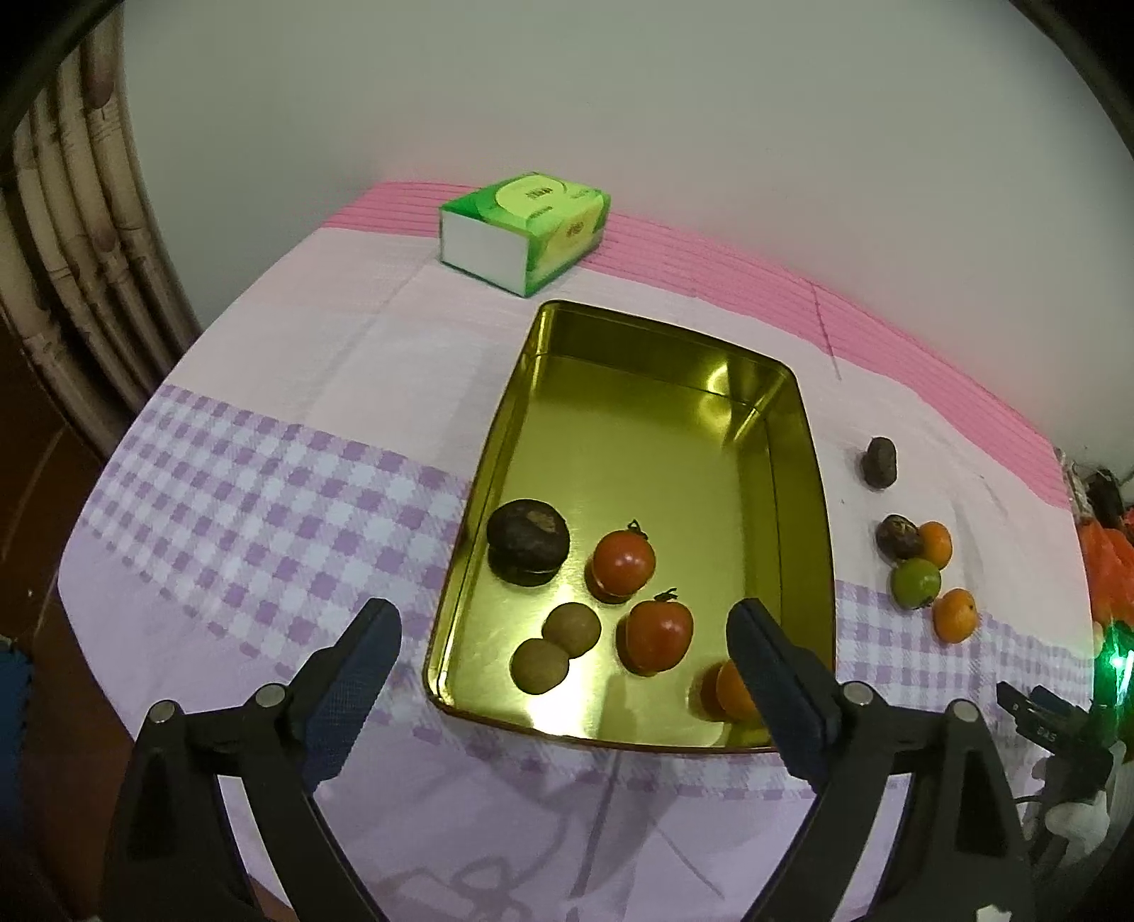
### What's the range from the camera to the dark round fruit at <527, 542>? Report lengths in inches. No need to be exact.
8 in.

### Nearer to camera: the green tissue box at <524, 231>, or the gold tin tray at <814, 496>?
The gold tin tray.

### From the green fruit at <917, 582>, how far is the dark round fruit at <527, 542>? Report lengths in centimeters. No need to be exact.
25 cm.

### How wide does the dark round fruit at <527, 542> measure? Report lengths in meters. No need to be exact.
0.04 m.

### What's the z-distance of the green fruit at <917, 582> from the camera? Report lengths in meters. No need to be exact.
0.21 m.

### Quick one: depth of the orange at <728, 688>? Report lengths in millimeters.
175 mm.

